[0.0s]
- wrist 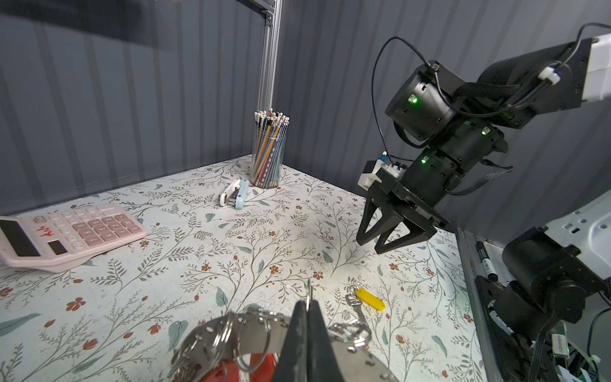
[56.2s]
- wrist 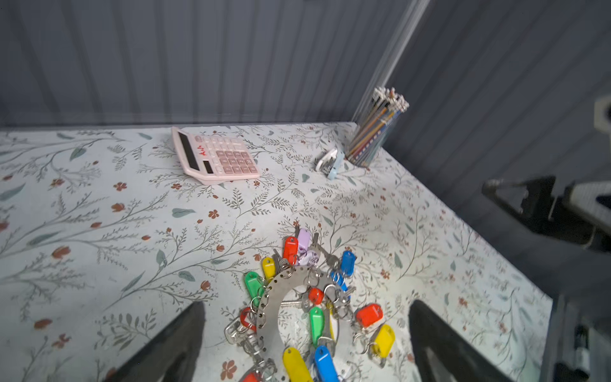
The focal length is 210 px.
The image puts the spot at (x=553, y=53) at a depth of 456 mm.
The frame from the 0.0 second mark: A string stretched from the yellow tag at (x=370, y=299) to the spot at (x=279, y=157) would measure 388 mm.
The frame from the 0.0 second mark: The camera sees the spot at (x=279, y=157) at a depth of 584 mm.
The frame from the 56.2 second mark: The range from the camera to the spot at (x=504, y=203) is 258 mm.
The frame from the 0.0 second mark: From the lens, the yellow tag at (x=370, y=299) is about 342 mm away.
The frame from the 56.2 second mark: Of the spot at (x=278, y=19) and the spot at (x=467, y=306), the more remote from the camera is the spot at (x=278, y=19).
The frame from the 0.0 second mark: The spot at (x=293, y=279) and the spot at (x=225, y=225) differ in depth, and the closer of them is the spot at (x=293, y=279).
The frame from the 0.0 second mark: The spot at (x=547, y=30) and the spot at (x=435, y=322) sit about 595 mm from each other.
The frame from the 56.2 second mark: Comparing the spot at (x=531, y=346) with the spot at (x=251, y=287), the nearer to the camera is the spot at (x=251, y=287).
